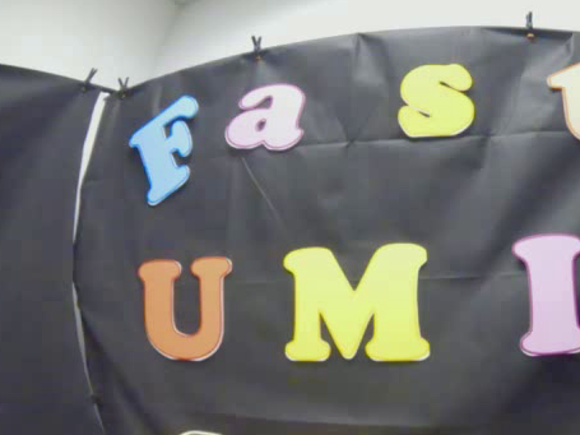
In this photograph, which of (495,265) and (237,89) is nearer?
(495,265)

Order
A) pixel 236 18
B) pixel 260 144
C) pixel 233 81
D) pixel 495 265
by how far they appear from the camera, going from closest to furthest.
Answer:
pixel 495 265 < pixel 260 144 < pixel 233 81 < pixel 236 18

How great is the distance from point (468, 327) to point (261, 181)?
28.54 inches

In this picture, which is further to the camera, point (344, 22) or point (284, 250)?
point (344, 22)

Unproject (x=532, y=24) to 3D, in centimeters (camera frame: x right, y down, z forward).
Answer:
(69.0, -78.5, 107.7)

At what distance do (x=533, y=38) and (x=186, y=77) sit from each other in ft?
4.025

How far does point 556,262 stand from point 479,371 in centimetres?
34.7

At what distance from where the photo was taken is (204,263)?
1182mm

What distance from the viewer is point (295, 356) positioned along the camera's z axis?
0.998m

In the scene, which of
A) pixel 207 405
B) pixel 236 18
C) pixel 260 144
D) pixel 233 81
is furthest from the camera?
pixel 236 18

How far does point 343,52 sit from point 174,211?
2.510ft

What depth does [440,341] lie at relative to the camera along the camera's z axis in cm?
86.6

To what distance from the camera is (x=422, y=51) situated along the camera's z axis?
46.67 inches

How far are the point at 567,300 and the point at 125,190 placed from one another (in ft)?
4.662

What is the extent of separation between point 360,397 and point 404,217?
20.46 inches

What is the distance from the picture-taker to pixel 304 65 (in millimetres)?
1322

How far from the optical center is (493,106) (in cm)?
102.8

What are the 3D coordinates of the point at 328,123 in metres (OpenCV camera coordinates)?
(0.094, -0.314, 1.197)

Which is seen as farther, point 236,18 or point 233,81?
point 236,18

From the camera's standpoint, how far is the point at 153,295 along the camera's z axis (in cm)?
121.4

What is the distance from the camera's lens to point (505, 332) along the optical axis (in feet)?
2.630

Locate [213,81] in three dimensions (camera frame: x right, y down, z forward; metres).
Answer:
(-0.325, -0.569, 1.447)

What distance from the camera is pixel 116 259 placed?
1.323 meters
